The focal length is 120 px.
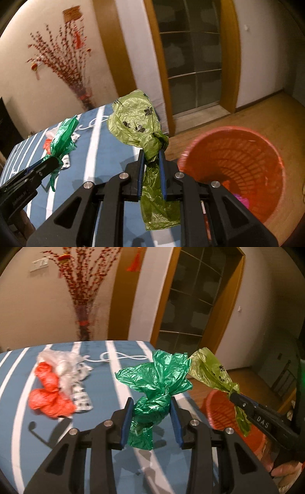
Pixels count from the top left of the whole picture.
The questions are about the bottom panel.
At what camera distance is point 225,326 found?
124.6 cm

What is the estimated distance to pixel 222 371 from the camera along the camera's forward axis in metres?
0.200

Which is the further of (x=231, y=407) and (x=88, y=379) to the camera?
(x=231, y=407)

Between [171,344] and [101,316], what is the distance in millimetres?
981

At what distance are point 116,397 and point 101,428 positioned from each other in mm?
185

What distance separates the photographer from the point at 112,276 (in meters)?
0.561

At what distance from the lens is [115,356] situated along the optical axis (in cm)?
36.8

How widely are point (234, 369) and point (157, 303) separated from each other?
2368mm

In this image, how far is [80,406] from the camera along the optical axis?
190 mm

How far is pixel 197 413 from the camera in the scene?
0.256 m

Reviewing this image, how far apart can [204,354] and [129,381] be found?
0.513 ft

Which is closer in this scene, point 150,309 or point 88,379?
point 88,379

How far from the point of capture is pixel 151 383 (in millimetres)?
124

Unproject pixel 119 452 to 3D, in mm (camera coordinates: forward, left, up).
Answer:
(154, 54, -132)

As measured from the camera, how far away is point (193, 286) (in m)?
1.068

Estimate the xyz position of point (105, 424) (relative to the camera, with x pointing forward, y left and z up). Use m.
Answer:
(0.071, 0.032, -0.037)

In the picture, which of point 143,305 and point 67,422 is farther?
point 143,305
